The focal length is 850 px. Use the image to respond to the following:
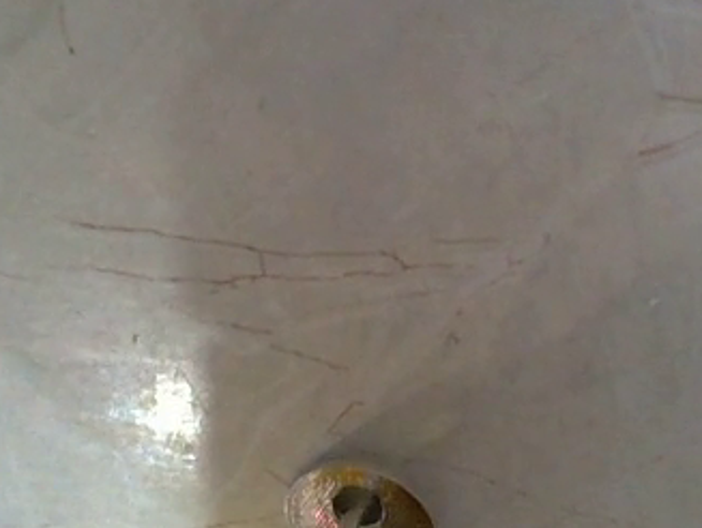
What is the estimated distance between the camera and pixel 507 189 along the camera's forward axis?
75 mm

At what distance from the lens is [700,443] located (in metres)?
0.08

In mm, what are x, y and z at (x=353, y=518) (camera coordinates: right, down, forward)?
(0, 26, 86)

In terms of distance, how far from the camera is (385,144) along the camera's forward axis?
7.4 cm

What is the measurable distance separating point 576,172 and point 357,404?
31 mm

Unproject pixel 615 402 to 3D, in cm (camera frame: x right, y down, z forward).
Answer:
(2.6, 1.4, 8.1)

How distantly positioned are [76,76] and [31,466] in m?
0.04

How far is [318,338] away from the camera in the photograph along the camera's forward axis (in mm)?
81

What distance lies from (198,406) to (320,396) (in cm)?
1.3

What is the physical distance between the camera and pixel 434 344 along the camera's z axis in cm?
8.1

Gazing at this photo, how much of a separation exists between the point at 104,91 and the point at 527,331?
4.4 centimetres

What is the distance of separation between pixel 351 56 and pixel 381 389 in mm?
32

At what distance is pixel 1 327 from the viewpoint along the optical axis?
8.3 centimetres

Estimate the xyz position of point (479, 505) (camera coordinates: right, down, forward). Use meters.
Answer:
(0.013, 0.025, 0.086)

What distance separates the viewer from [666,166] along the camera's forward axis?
0.07 meters

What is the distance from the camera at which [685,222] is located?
0.07 metres

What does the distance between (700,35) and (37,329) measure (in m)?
0.07

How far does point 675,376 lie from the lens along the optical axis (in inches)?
3.15
